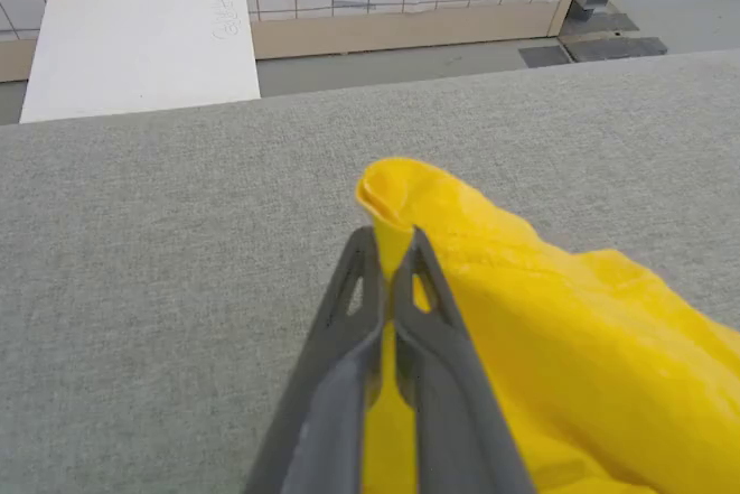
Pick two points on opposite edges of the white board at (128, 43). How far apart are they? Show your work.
True size ~ 22.2 cm
Edge pixels: (35, 52), (249, 32)
Size in the image = sqrt((249 - 35)**2 + (52 - 32)**2) = 215 px
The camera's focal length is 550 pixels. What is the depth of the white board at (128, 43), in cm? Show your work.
Distance = focal length * true size / size in the image = 550 * 22.2 / 215 = 56.8 cm
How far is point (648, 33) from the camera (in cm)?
92.8
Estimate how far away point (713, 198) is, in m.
0.212
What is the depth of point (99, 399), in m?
0.153
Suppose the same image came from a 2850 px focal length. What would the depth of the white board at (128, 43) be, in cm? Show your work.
Distance = focal length * true size / size in the image = 2850 * 22.2 / 215 = 294.3 cm
